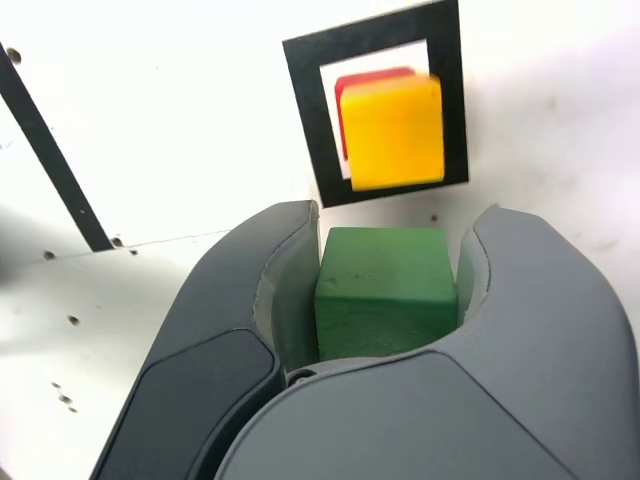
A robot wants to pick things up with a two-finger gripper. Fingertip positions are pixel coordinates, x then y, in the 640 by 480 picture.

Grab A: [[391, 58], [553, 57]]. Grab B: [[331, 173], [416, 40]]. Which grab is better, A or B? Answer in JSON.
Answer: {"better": "B", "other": "finger_hits_object"}

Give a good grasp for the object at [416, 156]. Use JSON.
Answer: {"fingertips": [[325, 134], [456, 114]]}

